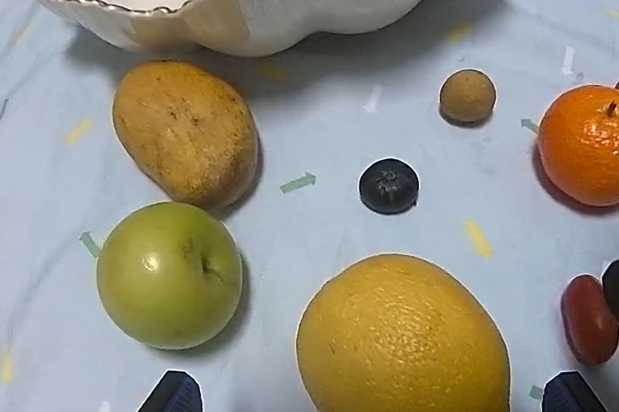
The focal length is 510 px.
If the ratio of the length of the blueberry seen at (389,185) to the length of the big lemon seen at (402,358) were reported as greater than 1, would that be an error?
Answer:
yes
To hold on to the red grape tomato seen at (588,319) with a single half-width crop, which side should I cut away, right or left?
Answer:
left
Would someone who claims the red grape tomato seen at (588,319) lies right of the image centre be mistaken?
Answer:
no
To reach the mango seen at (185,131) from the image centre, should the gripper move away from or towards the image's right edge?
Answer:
away from
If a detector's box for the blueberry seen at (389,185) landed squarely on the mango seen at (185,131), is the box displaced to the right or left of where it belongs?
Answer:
left
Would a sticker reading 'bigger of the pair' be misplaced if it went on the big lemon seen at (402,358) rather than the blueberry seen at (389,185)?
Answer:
no
